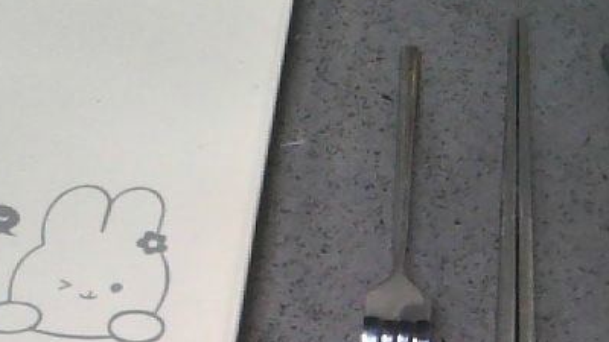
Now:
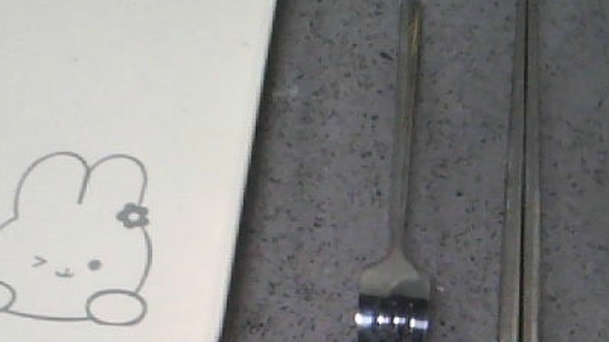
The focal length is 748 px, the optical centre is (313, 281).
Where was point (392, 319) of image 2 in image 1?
[395, 338]
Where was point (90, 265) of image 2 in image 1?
[112, 287]
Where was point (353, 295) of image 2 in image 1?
[359, 315]
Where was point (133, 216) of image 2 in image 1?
[152, 243]
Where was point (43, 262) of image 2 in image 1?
[68, 285]
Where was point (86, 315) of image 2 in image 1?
[107, 333]
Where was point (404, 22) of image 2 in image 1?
[403, 66]
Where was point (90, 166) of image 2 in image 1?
[112, 198]
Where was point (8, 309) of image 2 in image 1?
[35, 328]
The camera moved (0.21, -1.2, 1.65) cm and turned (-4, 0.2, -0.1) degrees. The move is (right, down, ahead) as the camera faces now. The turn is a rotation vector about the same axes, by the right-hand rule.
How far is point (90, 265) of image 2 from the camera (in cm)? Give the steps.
Same point in image 1: (112, 287)
Lens distortion: small
With the camera's turn undone = (112, 287) rotated by (4, -0.2, 0.1) degrees = (109, 234)
Disparity in y = 234 - 265 = -31 px
Pixels from centre = 234 - 281 = -47 px
Depth = (focal length · move down - pixels from centre · move ahead) / disparity = (748 · (-1.2) - (-47) · 1.65) / (-31) = (-897.6 - (-77.55)) / (-31) = -820.05 / (-31) = 26.5 cm
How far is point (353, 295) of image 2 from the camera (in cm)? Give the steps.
Same point in image 1: (359, 315)
Lens distortion: small
With the camera's turn undone = (359, 315) rotated by (4, -0.2, 0.1) degrees = (356, 263)
Disparity in y = 263 - 295 = -32 px
Pixels from centre = 263 - 281 = -18 px
Depth = (focal length · move down - pixels from centre · move ahead) / disparity = (748 · (-1.2) - (-18) · 1.65) / (-32) = (-897.6 - (-29.7)) / (-32) = -867.9 / (-32) = 27.1 cm
